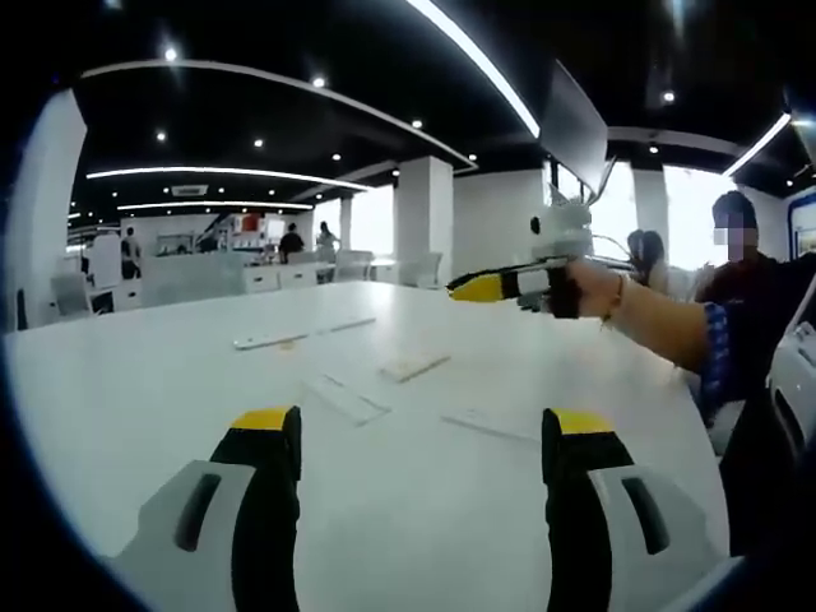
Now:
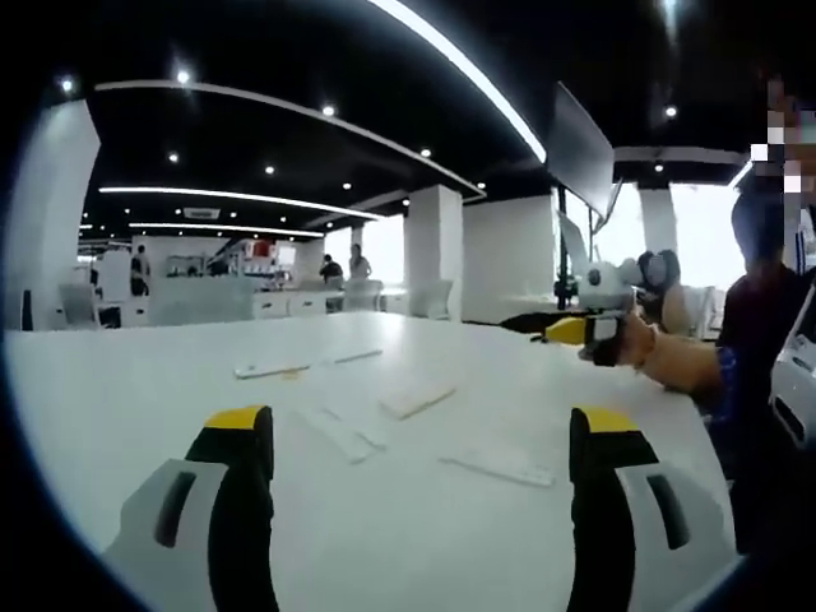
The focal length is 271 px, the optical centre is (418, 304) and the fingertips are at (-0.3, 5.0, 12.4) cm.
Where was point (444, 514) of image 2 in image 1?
[445, 472]
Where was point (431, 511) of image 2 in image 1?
[433, 470]
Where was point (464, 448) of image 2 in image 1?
[464, 408]
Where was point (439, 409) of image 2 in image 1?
[437, 373]
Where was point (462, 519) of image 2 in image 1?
[462, 477]
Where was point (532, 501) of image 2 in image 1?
[527, 461]
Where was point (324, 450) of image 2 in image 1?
[327, 415]
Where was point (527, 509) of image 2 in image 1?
[523, 468]
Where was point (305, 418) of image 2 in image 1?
[308, 386]
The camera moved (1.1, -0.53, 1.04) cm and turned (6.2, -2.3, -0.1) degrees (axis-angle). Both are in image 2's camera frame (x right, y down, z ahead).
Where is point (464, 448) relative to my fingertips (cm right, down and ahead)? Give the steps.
Match in image 1: (464, 408)
Lens distortion: too large to triangulate
Estimated depth ≈ 23.1 cm
Right of the camera ≈ 4.4 cm
Down from the camera ≈ 13.8 cm
Offset = (right, down, depth) − fingertips = (4.4, 13.8, 23.1) − (-0.3, 5.0, 12.4) = (4.7, 8.8, 10.7) cm
Between the fingers? no
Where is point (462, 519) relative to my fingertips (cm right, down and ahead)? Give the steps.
Match in image 1: (462, 477)
Lens distortion: too large to triangulate
Estimated depth ≈ 13.7 cm
Right of the camera ≈ 2.9 cm
Down from the camera ≈ 14.4 cm
Offset = (right, down, depth) − fingertips = (2.9, 14.4, 13.7) − (-0.3, 5.0, 12.4) = (3.2, 9.4, 1.3) cm
Between the fingers? no
